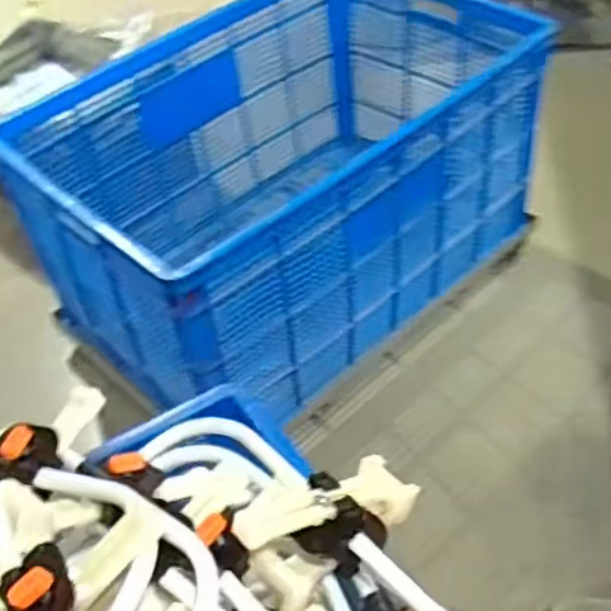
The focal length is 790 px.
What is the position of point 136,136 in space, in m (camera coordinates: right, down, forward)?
(-0.402, -0.402, 1.891)

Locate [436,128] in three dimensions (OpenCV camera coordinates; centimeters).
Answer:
(25.8, -34.6, 155.6)

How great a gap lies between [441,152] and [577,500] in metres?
0.76

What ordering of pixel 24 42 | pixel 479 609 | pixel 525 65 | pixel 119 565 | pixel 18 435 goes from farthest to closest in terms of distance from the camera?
pixel 24 42, pixel 525 65, pixel 479 609, pixel 18 435, pixel 119 565

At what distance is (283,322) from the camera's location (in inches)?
59.36

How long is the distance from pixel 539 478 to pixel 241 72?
1243mm

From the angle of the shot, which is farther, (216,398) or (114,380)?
(114,380)

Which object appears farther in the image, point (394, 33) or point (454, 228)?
point (394, 33)

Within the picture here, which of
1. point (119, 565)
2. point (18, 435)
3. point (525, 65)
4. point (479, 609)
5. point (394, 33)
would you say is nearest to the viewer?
point (119, 565)

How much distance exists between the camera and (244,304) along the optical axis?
1396 mm

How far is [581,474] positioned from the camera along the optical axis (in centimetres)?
161.5

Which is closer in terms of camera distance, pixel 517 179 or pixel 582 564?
pixel 582 564

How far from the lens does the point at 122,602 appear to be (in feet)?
1.81

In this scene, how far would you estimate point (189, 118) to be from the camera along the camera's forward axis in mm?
2012

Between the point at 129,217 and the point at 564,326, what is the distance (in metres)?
1.11

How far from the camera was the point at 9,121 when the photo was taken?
1.61 metres

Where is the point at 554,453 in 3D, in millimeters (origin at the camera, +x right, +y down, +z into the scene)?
(535, 317, 1669)

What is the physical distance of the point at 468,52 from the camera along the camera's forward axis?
6.742ft

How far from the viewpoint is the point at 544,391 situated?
181.8 centimetres

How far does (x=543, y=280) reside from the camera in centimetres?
206.6

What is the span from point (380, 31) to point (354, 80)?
0.19 metres

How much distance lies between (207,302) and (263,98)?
1006 millimetres

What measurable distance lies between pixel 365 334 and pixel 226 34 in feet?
2.70
